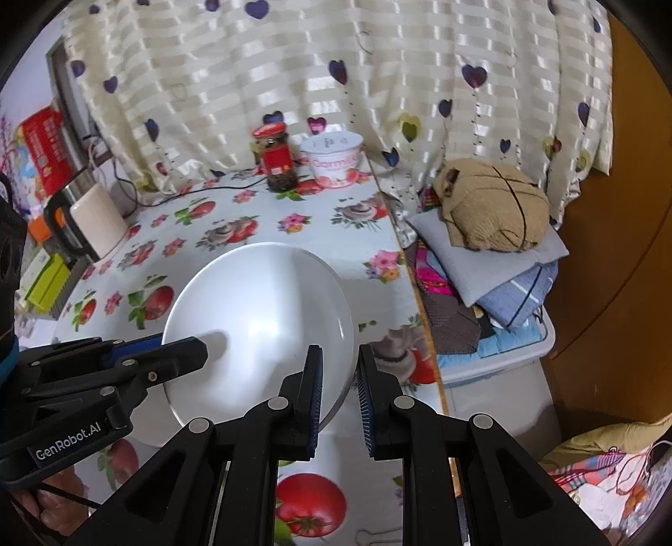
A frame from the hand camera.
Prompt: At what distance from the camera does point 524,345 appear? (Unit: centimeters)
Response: 52.4 centimeters

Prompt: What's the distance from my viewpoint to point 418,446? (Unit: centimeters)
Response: 5.9 centimeters

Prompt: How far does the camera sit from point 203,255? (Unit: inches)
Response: 15.4 inches

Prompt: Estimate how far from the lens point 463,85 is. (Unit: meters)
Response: 0.412 meters

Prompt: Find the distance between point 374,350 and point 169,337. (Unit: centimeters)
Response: 19.1 centimeters

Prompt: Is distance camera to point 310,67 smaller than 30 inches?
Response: yes

